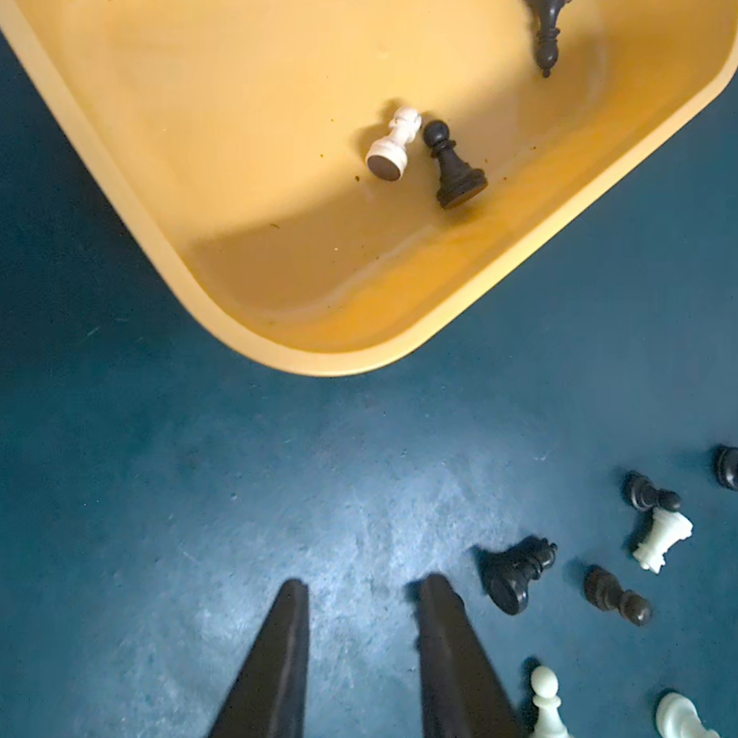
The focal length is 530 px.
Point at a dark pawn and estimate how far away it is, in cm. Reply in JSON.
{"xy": [461, 180], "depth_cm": 20.7}
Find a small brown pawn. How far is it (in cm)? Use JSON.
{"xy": [609, 596], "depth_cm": 23.8}
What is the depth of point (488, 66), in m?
0.233
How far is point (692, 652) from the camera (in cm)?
26.8
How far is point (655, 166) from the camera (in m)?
0.270
